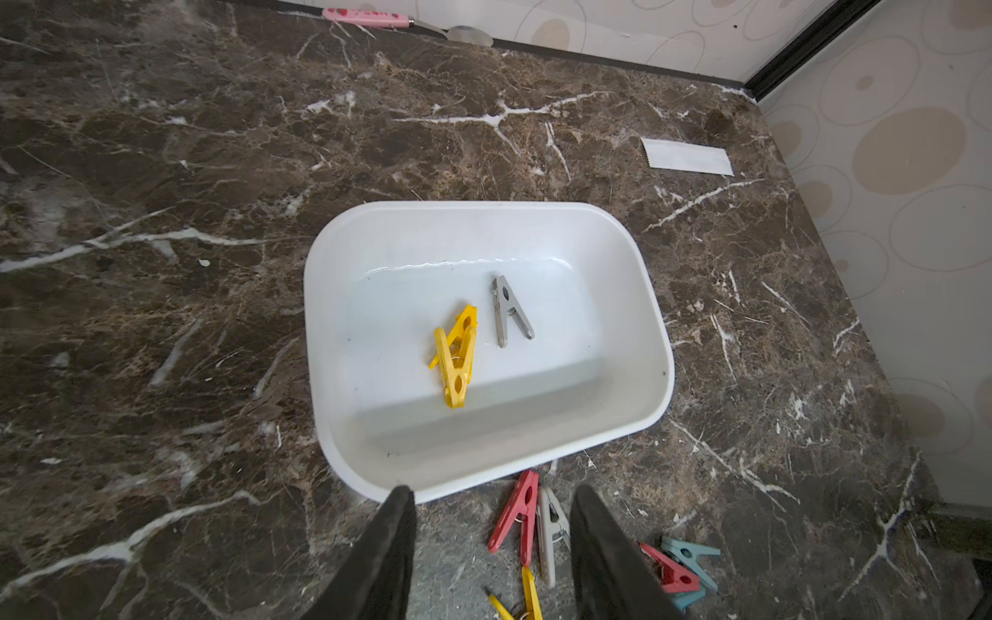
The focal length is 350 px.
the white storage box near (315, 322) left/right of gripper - left
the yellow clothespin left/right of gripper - left
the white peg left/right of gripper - right
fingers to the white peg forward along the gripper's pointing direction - 8.6 centimetres
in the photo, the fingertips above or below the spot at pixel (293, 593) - above
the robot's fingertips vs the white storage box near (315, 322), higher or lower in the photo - lower
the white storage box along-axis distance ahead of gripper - 9.9 centimetres
